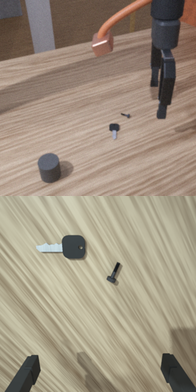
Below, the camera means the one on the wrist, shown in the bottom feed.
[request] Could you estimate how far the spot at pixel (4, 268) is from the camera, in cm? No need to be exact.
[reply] 18 cm or so.
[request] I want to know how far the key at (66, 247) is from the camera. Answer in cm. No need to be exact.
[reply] Estimated at 17 cm.
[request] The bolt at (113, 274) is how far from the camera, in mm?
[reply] That's 172 mm.
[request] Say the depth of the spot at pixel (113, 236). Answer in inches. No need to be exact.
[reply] Roughly 6 in from the viewpoint.
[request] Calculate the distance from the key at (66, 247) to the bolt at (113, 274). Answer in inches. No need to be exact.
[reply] My estimate is 2 in.
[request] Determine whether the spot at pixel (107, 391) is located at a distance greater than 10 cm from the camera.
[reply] yes
